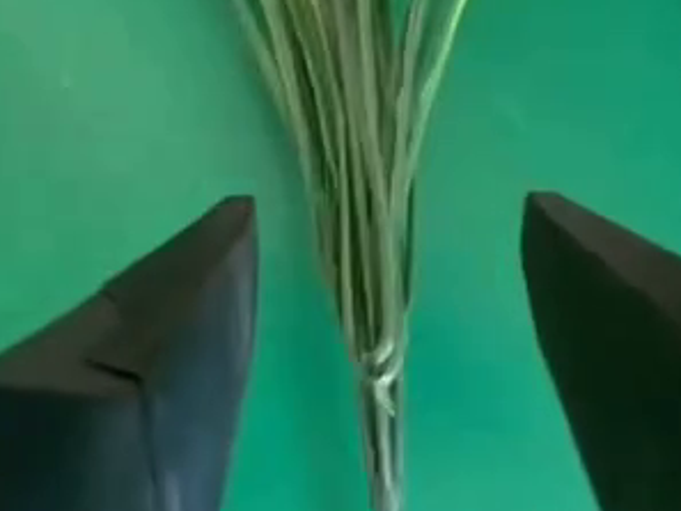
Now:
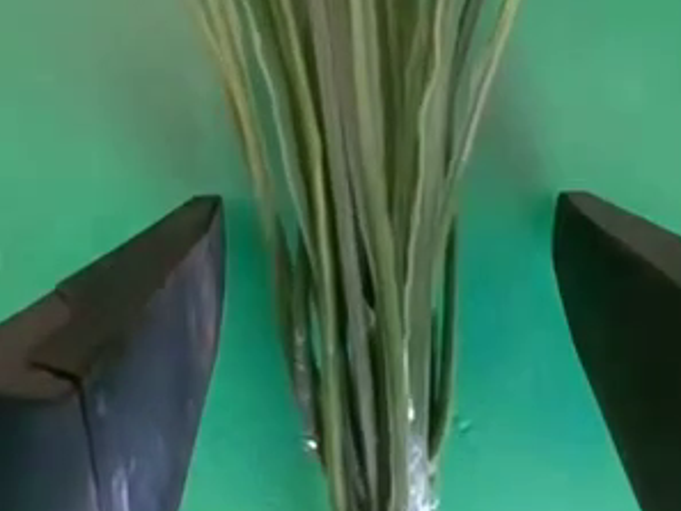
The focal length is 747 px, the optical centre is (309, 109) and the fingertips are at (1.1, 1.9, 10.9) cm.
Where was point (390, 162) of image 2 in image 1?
[380, 139]
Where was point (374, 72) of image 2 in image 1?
[372, 83]
